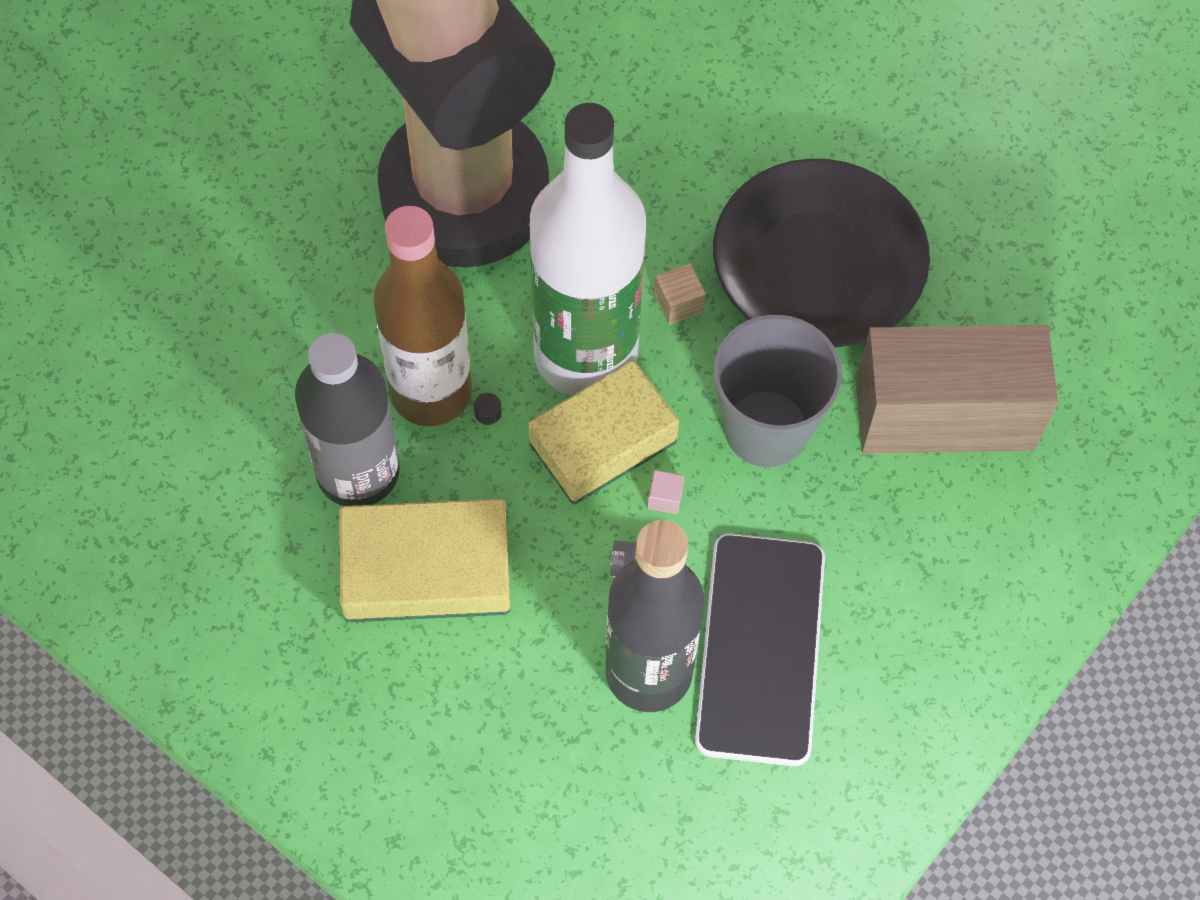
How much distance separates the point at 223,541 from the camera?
1.505 metres

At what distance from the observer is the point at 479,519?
4.851 ft

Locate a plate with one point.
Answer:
[822,248]

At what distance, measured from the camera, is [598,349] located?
1.487 meters

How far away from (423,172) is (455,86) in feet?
0.543

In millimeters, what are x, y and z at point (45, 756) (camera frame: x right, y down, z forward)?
(-553, 306, 2146)

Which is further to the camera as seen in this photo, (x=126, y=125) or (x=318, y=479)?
(x=126, y=125)

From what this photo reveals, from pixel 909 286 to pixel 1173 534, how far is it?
0.851ft

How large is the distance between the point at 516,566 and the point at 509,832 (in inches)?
7.42

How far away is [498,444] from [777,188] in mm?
291

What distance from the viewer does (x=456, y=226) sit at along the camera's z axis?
1572 mm

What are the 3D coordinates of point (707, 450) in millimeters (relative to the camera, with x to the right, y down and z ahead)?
(77, 0, 1539)

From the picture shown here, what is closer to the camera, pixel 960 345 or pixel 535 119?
pixel 960 345

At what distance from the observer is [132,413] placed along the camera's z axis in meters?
1.545

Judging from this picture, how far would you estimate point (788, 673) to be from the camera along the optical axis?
4.795 feet

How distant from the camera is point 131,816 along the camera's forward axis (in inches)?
83.55

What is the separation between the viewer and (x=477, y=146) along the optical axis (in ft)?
4.913

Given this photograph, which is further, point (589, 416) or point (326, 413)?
point (589, 416)
